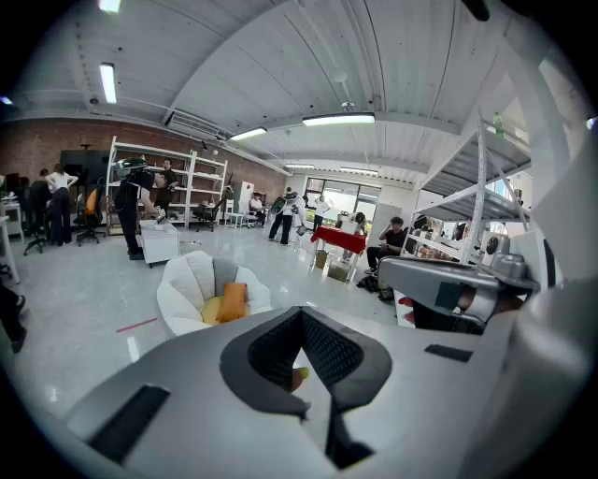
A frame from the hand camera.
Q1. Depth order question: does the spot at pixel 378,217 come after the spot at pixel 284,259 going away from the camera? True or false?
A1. True

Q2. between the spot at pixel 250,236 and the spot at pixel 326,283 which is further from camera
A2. The spot at pixel 250,236

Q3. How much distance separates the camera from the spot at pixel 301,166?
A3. 15.8 ft

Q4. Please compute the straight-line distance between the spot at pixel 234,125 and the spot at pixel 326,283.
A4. 13.9 ft

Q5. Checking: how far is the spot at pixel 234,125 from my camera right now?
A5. 9.5 ft

